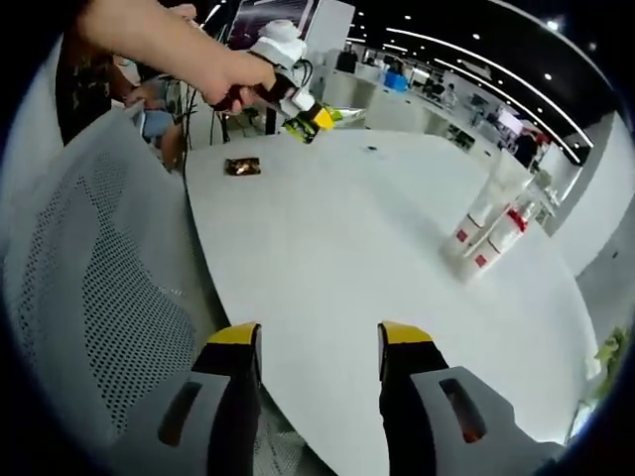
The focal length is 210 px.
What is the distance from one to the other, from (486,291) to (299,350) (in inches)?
12.33

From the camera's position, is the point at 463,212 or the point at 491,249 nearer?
the point at 491,249

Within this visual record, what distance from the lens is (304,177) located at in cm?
35.2

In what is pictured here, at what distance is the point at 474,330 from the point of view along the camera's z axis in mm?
211

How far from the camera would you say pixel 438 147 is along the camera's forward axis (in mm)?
715

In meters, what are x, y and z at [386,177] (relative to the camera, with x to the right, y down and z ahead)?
(0.141, -0.121, 0.416)

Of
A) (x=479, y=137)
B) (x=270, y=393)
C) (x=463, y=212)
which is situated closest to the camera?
(x=270, y=393)

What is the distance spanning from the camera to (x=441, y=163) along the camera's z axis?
0.58m

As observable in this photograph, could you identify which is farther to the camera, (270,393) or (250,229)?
(250,229)

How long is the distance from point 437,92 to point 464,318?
20.085 ft

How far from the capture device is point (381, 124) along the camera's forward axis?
2618 mm

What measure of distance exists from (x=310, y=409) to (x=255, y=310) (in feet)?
0.36

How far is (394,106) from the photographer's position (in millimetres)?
2317

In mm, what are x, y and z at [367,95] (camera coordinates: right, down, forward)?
(860, -2481, 3095)

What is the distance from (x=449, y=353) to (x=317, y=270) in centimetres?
19.7

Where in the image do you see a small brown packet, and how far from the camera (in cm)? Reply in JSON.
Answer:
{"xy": [241, 167], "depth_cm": 33.8}

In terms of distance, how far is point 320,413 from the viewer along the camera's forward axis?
0.14 metres

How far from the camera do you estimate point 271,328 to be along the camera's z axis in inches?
7.18
